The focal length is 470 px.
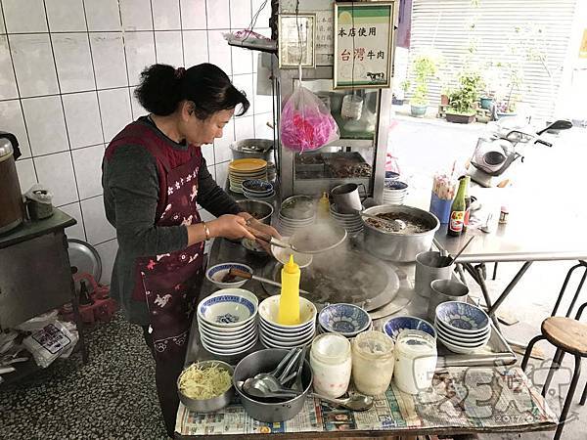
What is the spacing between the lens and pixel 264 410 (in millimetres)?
1418

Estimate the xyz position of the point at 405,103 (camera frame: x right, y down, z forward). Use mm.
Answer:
(2717, -2836, 11281)

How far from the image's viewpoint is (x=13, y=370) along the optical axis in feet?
9.83

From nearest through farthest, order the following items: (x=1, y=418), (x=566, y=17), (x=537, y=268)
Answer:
1. (x=1, y=418)
2. (x=537, y=268)
3. (x=566, y=17)

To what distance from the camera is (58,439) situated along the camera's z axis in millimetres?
2705

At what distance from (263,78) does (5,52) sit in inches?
68.8

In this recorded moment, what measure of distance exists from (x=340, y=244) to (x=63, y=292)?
73.4 inches

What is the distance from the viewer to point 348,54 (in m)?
2.36

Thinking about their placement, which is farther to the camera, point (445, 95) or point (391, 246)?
point (445, 95)

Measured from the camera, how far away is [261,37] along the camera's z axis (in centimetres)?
286

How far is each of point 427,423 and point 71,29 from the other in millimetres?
3376

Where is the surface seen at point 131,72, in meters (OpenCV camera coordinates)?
(-1.29, -1.17, 3.70)

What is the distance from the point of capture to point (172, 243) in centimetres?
188

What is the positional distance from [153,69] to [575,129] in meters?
8.90

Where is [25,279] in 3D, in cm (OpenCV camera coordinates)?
(-161, 36, 279)

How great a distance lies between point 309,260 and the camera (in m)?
2.24

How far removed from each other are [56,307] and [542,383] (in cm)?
328

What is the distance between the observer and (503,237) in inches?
111

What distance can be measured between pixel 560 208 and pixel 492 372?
6.67ft

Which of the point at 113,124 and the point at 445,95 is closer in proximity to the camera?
the point at 113,124

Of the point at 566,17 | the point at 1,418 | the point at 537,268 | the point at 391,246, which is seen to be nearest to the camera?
the point at 391,246

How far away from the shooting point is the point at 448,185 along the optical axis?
2.75 metres

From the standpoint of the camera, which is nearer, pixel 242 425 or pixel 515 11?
pixel 242 425
